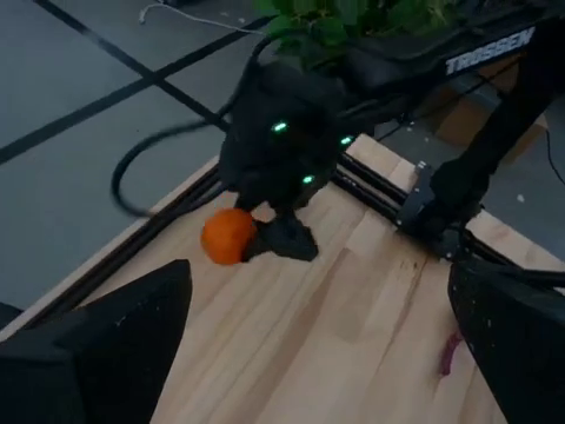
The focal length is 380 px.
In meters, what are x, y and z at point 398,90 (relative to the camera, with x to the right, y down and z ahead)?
(0.106, -0.112, 0.347)

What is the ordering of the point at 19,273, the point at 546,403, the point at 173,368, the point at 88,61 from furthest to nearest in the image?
1. the point at 88,61
2. the point at 19,273
3. the point at 173,368
4. the point at 546,403

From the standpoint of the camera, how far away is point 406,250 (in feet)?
2.329

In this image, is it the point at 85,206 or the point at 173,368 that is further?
the point at 85,206

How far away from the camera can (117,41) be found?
225.4 centimetres

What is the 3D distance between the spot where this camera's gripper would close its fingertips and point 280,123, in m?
0.244

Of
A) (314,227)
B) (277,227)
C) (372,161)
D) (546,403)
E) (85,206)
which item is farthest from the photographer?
(85,206)

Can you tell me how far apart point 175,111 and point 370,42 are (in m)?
1.817

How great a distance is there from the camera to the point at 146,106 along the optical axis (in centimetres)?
198.9

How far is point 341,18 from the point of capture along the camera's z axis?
37.2 cm

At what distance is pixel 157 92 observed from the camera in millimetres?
2076

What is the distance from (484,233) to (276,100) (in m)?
0.643

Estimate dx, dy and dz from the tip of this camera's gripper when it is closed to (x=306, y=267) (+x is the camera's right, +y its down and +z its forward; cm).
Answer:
(2.7, 7.3, 52.2)

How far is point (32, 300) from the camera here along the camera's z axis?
1.282m

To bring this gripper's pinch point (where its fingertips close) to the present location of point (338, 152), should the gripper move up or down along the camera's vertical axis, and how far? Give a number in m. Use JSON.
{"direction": "up", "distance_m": 0.080}

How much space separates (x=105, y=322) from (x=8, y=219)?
1677 millimetres

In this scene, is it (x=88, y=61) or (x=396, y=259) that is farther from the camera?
(x=88, y=61)

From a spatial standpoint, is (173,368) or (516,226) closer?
(173,368)

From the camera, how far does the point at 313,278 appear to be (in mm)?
622

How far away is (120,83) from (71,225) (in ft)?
3.060

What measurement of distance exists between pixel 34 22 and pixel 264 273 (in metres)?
2.357

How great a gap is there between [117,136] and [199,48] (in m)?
0.953

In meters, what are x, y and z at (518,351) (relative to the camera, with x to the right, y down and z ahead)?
(0.050, 0.030, 0.079)

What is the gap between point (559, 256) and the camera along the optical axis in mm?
2109

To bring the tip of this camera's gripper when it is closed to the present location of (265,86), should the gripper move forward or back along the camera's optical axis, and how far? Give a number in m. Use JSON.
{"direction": "forward", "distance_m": 0.230}

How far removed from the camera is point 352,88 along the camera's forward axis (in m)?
0.362

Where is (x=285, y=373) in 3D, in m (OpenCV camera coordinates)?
(0.004, 0.223, 0.521)
